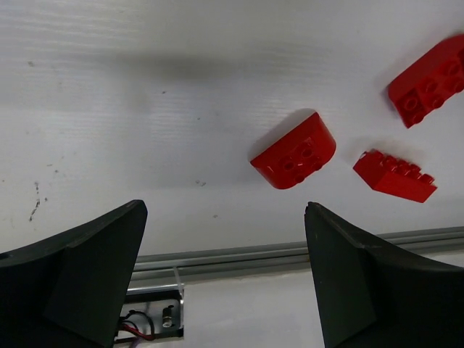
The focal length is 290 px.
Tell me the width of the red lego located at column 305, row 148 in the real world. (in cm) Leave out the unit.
3.5
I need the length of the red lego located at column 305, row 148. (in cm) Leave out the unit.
5.9
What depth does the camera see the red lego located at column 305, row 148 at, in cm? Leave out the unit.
20.2
